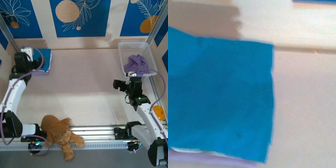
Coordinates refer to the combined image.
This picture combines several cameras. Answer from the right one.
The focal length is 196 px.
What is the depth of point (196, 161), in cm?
33.3
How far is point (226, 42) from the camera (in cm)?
33.8
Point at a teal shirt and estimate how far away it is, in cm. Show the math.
Position in the image: (193, 92)
Endpoints: (173, 159), (200, 37)
Apparent size = sqrt((200 - 173)^2 + (159 - 37)^2) = 125 px
True size ≈ 19.9 cm
Distance = focal length * true size / apparent size = 196 * 19.9 / 125 = 31.2 cm
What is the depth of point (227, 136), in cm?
25.7
